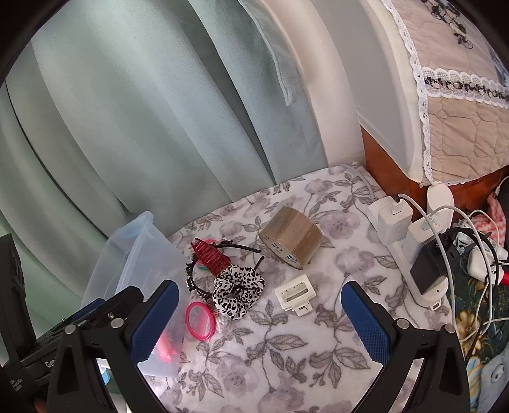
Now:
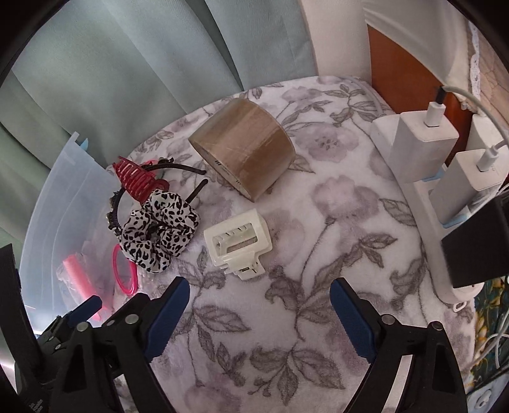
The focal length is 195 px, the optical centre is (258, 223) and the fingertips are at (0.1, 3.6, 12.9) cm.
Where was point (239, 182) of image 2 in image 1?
[294, 259]
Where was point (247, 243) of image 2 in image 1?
[299, 294]
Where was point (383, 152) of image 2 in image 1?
[375, 226]
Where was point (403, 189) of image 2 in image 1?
[388, 247]
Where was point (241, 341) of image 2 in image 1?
[302, 351]
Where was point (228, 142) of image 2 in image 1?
[286, 236]
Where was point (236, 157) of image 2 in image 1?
[291, 245]
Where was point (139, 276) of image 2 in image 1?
[219, 324]
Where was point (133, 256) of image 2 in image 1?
[224, 308]
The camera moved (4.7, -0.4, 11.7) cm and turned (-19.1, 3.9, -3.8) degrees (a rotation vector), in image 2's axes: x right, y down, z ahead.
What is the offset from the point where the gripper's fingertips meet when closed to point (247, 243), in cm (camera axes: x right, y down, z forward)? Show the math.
Match in image 1: (299, 294)
Lens distortion: too large to triangulate
Estimated depth ≈ 16.9 cm
Right of the camera = (x - centre x) * depth / focal length = (247 - 258) * 16.9 / 195 = -1.0 cm
Down from the camera = (y - centre y) * depth / focal length = (243 - 223) * 16.9 / 195 = 1.7 cm
From the fingertips = (right, down, depth) - fingertips = (-1.0, 1.7, 16.9) - (0.1, 3.6, 12.9) = (-1.1, -1.9, 4.0) cm
Between the fingers? no
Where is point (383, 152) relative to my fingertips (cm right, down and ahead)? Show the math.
Match in image 1: (375, 226)
Lens distortion: too large to triangulate
Estimated depth ≈ 15.1 cm
Right of the camera ≈ 12.2 cm
Down from the camera ≈ -6.9 cm
From the fingertips = (right, down, depth) - fingertips = (12.2, -6.9, 15.1) - (0.1, 3.6, 12.9) = (12.1, -10.5, 2.2) cm
Between the fingers? no
